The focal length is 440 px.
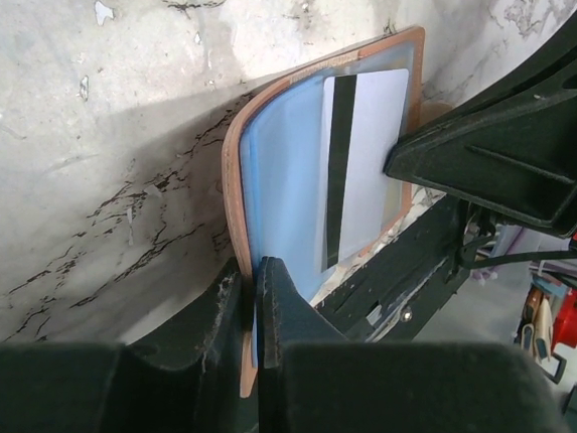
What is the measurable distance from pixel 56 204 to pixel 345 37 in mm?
125

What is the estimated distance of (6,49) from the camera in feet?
0.293

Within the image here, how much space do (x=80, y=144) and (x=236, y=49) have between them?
0.056m

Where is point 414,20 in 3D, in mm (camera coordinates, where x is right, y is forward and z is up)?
(60, 209, 94)

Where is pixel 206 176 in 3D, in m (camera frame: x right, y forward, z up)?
(-0.027, 0.142, 0.013)

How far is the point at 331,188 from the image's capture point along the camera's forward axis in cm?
18.1

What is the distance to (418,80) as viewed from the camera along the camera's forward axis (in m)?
0.219

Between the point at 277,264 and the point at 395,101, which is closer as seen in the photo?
the point at 277,264

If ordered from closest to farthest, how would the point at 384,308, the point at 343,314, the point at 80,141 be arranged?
the point at 80,141 < the point at 343,314 < the point at 384,308

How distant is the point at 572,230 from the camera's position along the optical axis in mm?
196

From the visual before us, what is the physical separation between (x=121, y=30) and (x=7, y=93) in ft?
0.101

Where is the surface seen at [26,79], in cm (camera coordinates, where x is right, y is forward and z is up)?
(-5.8, 9.4, 3.0)

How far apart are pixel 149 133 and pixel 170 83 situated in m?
0.015

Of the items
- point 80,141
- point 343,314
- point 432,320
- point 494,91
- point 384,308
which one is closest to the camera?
point 80,141

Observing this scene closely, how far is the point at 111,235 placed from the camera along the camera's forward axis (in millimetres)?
123

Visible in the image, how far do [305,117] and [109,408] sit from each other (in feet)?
0.436

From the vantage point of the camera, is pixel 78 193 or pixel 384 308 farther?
pixel 384 308

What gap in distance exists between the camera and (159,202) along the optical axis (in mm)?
132

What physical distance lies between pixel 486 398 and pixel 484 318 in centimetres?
59.4

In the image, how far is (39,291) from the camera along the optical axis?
0.367ft

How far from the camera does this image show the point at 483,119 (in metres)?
0.187

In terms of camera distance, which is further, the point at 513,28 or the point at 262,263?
the point at 513,28

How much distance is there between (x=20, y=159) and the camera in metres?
0.098
